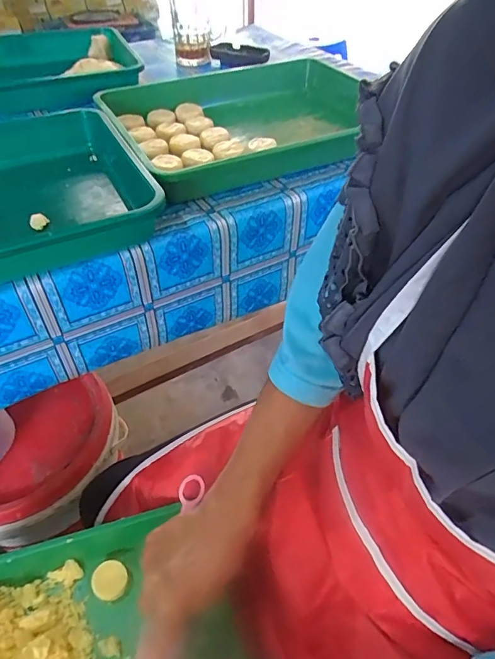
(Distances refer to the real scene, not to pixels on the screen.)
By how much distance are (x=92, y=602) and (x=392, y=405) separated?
40.9cm

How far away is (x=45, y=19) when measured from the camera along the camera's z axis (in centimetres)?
140.9

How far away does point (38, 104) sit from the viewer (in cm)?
66.3

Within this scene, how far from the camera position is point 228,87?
0.64m

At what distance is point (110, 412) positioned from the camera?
751 millimetres

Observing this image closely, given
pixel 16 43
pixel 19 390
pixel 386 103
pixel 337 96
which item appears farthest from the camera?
pixel 16 43

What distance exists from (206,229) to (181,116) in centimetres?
25.1

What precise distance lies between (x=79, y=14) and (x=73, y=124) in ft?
3.94

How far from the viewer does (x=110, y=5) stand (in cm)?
146.3

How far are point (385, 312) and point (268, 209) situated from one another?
0.856 ft

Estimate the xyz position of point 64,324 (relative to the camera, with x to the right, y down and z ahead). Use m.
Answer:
(-0.178, -0.005, 0.432)

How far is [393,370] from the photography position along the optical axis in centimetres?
25.9

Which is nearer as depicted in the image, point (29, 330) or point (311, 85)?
point (29, 330)

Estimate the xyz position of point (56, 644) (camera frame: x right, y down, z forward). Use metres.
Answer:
(-0.187, 0.309, 0.435)

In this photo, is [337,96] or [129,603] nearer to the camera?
[129,603]

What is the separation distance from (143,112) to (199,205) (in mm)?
225

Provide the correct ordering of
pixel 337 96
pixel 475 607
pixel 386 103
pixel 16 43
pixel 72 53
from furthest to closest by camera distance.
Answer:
pixel 72 53 → pixel 16 43 → pixel 337 96 → pixel 475 607 → pixel 386 103

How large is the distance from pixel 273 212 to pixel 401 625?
39.9 cm

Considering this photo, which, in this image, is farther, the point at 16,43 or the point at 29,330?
the point at 16,43

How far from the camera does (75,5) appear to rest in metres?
1.39

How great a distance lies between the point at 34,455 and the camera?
0.72 metres

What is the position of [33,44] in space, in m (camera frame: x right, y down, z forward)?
(-0.385, -0.512, 0.797)

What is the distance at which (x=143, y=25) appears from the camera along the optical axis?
1.35 m
